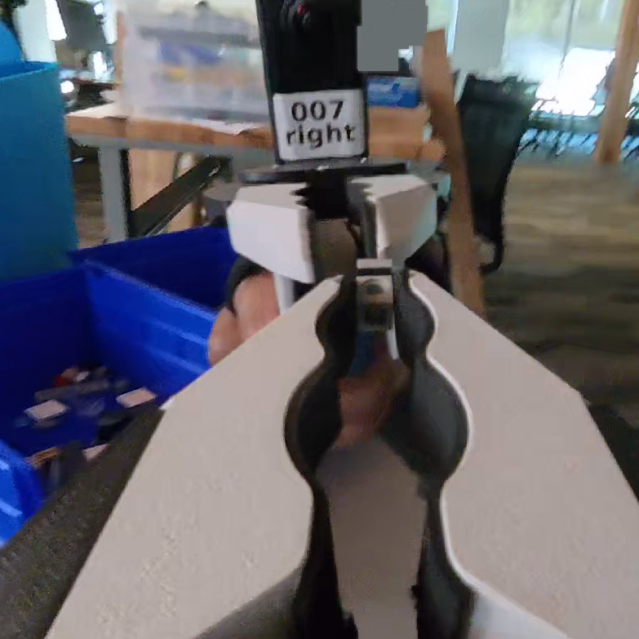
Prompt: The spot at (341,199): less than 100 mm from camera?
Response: No

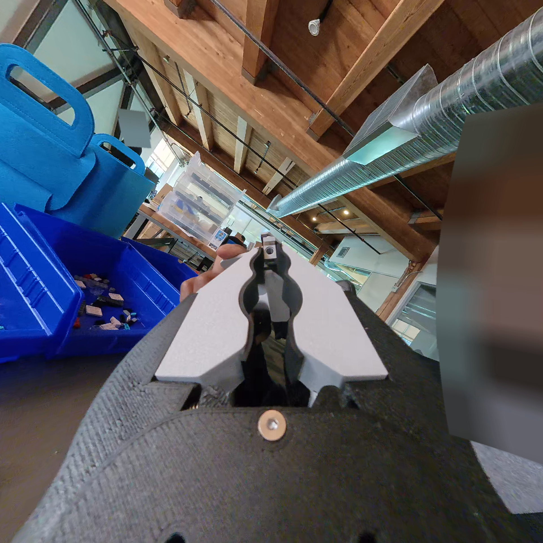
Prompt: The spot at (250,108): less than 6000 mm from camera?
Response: Yes

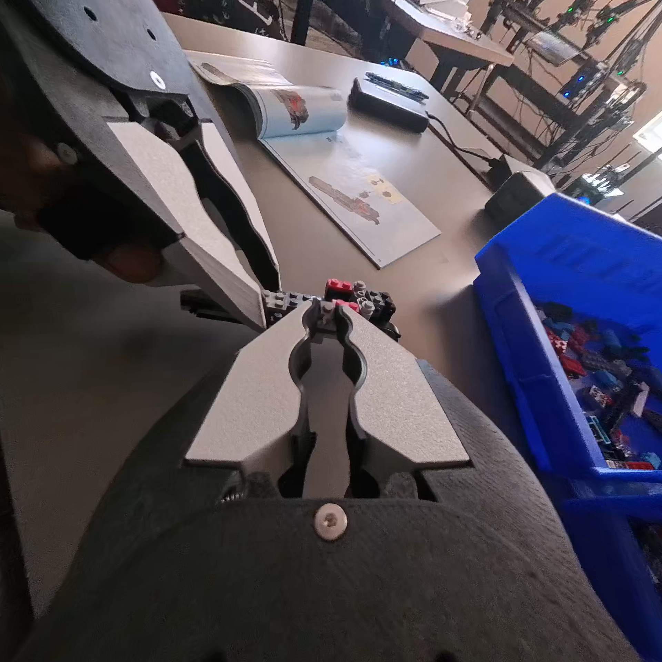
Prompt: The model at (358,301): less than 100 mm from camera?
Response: No

